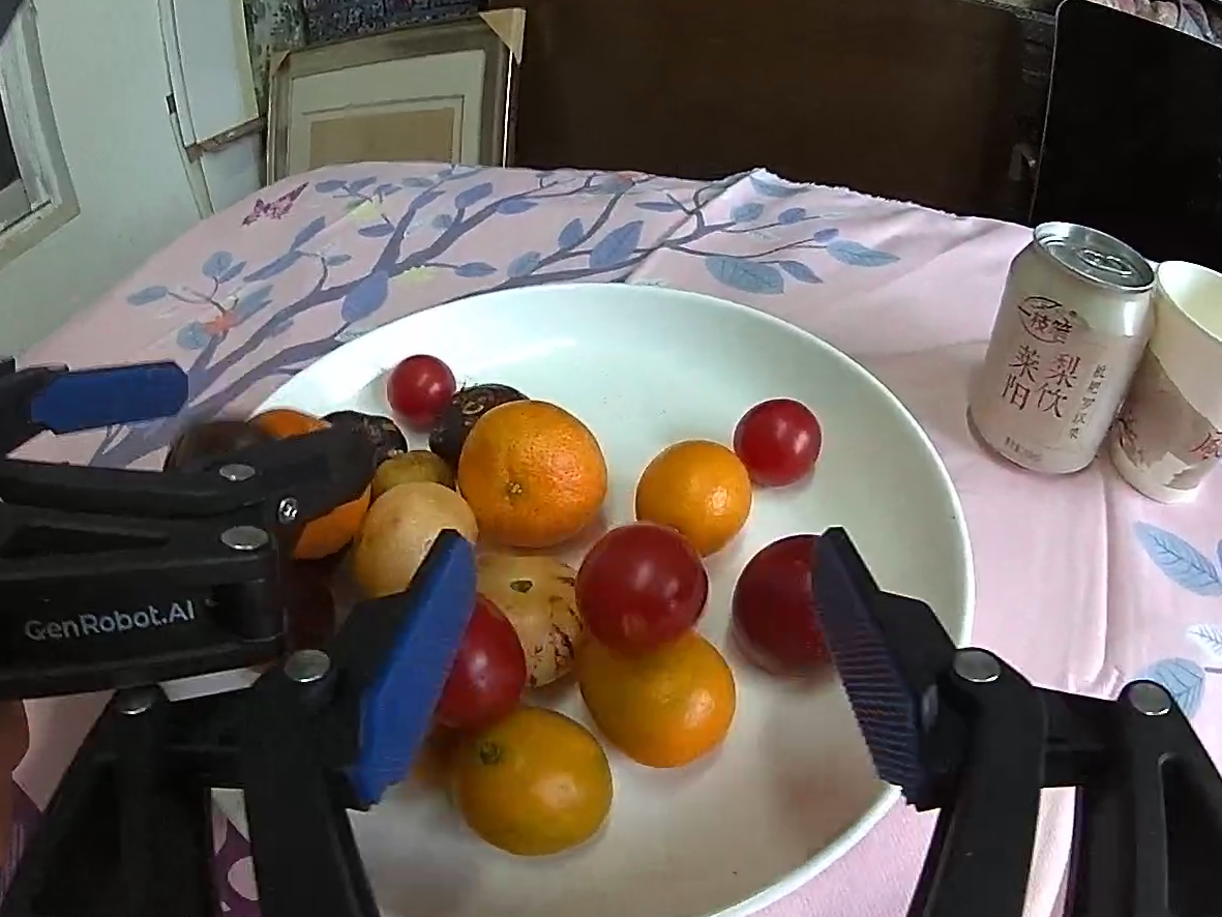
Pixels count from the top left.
3D dist the white plate at (695, 847) to the paper cup at (1179, 388) = 22.3 centimetres
3D dist the can at (1075, 314) to the red cherry tomato at (644, 585) = 17.3 centimetres
the can depth = 18.5 centimetres
closer to camera (the white plate vs the paper cup) = The white plate
the red cherry tomato at (644, 585) est. width = 2.8 centimetres
the red cherry tomato at (644, 585) camera distance = 13.0 centimetres
